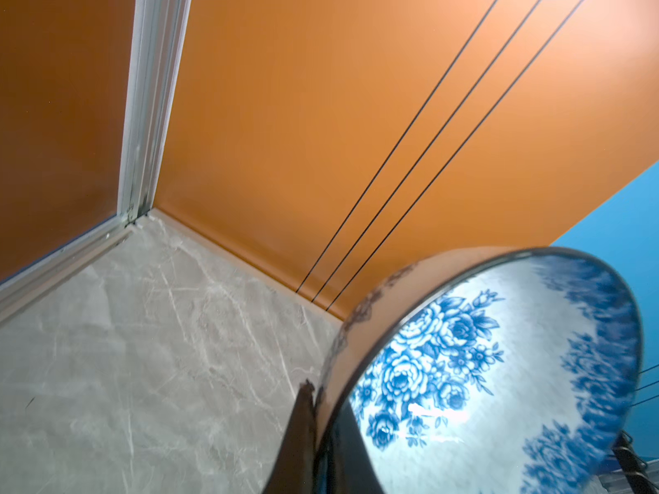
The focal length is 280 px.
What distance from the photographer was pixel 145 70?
0.368 m

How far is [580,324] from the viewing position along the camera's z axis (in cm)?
10.8

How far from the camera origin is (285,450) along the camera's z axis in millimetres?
64

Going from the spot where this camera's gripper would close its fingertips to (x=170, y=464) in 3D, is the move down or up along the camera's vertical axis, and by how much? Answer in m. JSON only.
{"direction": "down", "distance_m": 0.166}

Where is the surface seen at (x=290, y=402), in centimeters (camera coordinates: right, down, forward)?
(-5.6, 20.9, 40.0)

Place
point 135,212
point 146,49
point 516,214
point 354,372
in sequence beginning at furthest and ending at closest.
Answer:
point 135,212
point 516,214
point 146,49
point 354,372

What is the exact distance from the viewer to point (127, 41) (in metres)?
0.335

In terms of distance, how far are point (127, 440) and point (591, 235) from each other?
25.14 inches

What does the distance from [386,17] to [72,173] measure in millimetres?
442

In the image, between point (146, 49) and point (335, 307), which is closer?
point (146, 49)

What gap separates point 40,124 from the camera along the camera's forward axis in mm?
290

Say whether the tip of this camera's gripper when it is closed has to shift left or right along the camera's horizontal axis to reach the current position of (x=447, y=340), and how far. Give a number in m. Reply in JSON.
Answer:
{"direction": "right", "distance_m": 0.055}

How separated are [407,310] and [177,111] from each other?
48.8 cm

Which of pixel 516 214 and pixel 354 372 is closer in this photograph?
pixel 354 372

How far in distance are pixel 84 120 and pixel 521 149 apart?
1.845 feet

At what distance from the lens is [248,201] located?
48.6cm

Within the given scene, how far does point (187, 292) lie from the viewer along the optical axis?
1.403 feet

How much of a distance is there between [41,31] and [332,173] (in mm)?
338

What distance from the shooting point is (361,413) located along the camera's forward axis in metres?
0.114

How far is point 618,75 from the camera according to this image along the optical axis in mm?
316

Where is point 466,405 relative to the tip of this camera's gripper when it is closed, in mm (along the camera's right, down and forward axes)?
(66, 18, 35)

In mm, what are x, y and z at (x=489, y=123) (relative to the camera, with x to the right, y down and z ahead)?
(207, -149, 361)

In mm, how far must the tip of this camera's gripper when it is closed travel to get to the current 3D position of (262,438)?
324

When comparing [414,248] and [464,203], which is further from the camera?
[414,248]

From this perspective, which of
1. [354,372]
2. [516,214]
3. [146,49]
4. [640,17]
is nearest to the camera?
[354,372]

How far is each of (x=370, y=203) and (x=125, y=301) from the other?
37.7cm

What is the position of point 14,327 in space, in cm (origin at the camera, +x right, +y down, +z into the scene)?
(-34.6, 8.3, 29.6)
